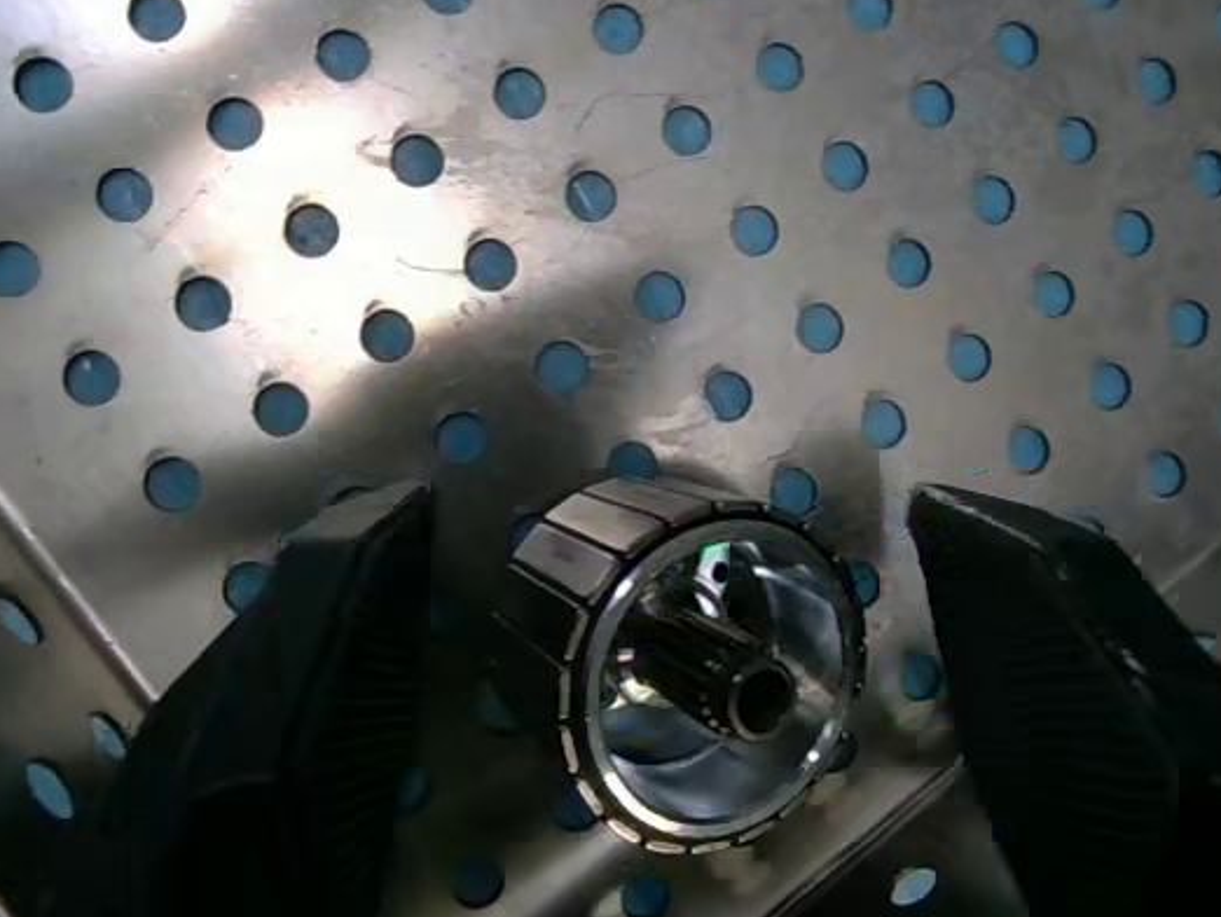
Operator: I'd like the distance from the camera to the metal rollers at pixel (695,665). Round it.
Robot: It's 0.09 meters away.
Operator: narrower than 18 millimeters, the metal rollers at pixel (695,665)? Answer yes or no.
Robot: No.
